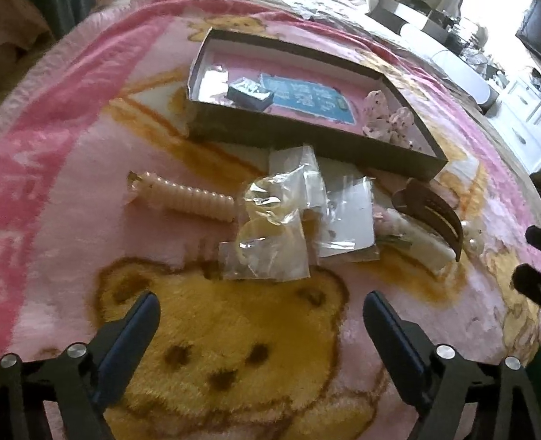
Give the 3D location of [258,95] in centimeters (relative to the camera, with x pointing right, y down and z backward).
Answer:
(-1.1, -12.3, -24.9)

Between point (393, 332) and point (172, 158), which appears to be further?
point (172, 158)

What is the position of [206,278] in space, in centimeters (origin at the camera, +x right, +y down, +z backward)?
(-3.7, 3.4, -15.2)

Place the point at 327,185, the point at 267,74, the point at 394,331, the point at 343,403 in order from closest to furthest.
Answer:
1. the point at 394,331
2. the point at 343,403
3. the point at 327,185
4. the point at 267,74

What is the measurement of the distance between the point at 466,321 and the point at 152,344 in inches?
9.89

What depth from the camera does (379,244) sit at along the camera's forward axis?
191 mm

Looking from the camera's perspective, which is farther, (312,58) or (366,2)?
(366,2)

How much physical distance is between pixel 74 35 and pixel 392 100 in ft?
1.684

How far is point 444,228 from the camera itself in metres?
0.200

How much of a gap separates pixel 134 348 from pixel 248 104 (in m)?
0.237

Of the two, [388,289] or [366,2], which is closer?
[388,289]

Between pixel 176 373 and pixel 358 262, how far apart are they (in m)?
0.140

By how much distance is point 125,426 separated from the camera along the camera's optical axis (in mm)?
94

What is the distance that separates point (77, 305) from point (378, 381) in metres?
0.187

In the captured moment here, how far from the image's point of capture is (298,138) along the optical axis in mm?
235

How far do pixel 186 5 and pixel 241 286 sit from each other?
617 millimetres

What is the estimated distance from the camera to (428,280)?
0.201 meters

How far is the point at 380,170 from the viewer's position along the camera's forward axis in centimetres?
27.9

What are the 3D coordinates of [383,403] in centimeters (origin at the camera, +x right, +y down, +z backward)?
(7.4, 11.6, -13.4)

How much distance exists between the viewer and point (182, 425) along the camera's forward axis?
103 mm

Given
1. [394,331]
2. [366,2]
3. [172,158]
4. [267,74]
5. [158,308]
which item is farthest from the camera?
[366,2]

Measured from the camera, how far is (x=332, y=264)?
183 millimetres

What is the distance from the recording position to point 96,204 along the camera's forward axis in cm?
16.2
